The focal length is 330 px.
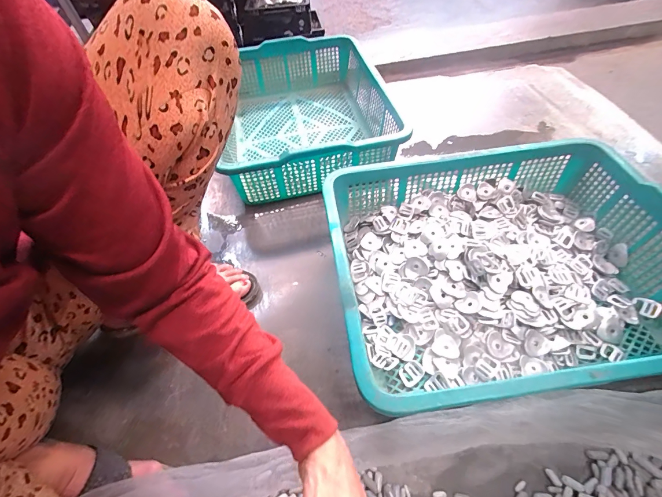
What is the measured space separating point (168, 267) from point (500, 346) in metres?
0.421

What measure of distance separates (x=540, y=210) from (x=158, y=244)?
1.937 feet

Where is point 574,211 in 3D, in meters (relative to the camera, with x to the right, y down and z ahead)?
(0.435, -0.066, 0.588)

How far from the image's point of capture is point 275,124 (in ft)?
2.766

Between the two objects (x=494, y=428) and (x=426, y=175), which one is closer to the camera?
(x=494, y=428)

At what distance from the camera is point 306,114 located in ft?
2.779

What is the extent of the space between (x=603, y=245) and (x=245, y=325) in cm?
57.5

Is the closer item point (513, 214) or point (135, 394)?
point (135, 394)

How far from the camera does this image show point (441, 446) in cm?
32.9

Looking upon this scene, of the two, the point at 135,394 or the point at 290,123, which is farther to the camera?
the point at 290,123

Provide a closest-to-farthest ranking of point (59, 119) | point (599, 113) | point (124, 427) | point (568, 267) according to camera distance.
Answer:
point (59, 119) → point (124, 427) → point (568, 267) → point (599, 113)

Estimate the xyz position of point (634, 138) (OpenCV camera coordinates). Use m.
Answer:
(0.665, -0.240, 0.721)

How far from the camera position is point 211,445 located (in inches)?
16.69

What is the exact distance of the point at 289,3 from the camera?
1.221m

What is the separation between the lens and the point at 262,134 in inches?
32.20

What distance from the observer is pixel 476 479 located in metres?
0.382

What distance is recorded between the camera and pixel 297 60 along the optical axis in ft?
2.934

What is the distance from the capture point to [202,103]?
0.990ft

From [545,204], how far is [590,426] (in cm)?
37.9

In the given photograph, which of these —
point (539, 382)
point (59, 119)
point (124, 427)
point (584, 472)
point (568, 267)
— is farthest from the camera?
point (568, 267)

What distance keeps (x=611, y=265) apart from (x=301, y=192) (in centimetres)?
54.8

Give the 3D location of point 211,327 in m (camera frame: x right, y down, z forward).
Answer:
(-0.106, 0.070, 0.292)

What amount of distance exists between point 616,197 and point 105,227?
2.237 ft
